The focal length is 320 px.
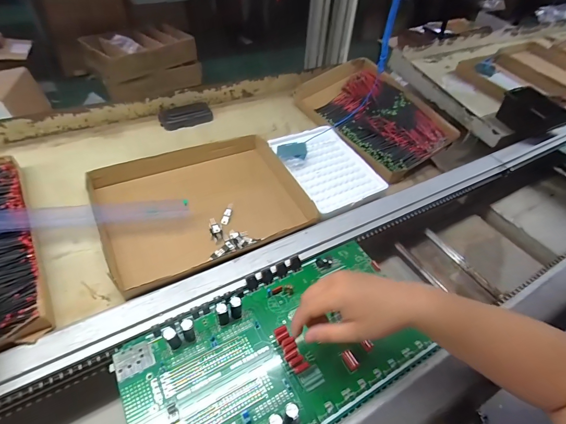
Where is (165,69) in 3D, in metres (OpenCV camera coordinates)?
(-0.861, -1.047, 2.342)

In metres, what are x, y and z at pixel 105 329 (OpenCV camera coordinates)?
(-0.208, 0.139, 0.374)

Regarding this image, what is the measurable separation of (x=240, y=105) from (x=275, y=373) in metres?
0.576

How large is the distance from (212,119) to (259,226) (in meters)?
0.304

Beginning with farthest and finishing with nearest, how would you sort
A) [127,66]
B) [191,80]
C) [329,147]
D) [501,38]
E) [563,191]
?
[191,80] → [127,66] → [501,38] → [563,191] → [329,147]

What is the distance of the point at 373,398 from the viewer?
355mm

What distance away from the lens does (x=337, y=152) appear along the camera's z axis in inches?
25.84

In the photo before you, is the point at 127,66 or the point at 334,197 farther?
the point at 127,66

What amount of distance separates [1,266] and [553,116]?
104.9 centimetres

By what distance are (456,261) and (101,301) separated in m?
0.594

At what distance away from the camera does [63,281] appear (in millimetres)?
429

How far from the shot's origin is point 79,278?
0.434 metres

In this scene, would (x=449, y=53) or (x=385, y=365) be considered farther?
(x=449, y=53)

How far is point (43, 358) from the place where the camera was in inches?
13.67

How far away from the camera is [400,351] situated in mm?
393

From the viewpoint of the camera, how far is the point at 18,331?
13.96 inches

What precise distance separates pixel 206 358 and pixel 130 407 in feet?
0.286

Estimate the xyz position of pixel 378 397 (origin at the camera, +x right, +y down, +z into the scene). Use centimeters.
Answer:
(10.7, 20.7, 35.5)

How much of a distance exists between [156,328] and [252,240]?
182 mm

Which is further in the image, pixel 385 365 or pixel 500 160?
pixel 500 160

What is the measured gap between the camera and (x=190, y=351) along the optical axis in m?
0.378

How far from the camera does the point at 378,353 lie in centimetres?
38.8

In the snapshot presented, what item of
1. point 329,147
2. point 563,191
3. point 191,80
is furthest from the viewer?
point 191,80
